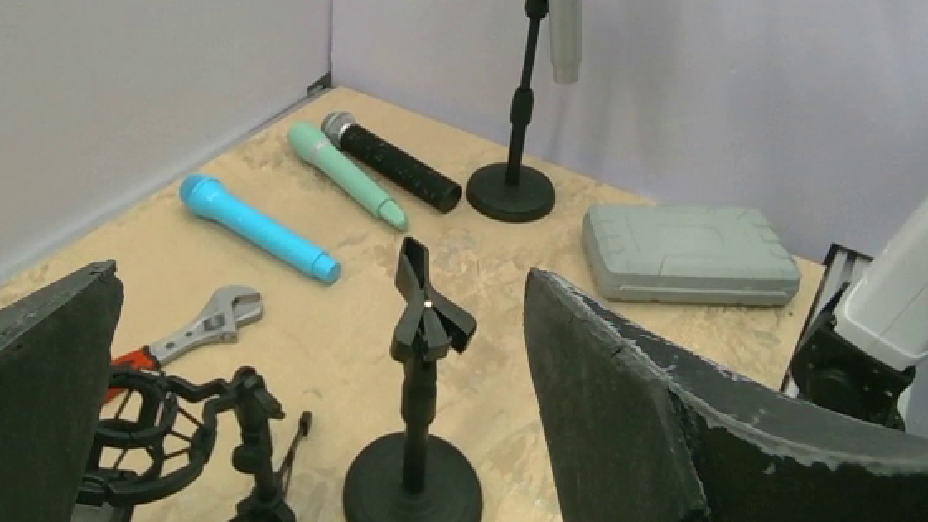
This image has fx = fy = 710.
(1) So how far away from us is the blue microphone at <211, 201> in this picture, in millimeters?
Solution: 831 millimeters.
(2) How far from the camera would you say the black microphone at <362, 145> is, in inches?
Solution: 36.8 inches.
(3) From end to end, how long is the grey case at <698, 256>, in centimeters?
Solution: 20.4 centimeters.
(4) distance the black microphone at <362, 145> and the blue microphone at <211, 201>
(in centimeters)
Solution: 21.6 centimeters.
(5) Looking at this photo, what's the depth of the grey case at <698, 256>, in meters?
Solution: 0.729 meters.
